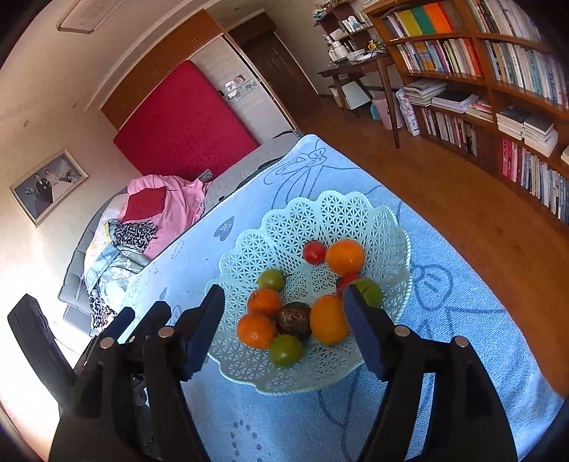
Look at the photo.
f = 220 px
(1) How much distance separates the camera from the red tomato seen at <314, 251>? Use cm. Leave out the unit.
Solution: 24.6
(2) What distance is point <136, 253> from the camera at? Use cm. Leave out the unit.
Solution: 113.3
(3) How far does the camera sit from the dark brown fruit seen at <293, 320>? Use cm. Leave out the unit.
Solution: 19.0
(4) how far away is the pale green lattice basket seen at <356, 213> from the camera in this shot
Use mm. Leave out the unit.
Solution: 227
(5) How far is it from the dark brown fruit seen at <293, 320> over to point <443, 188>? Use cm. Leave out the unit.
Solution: 130.1
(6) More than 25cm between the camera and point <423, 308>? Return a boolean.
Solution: false
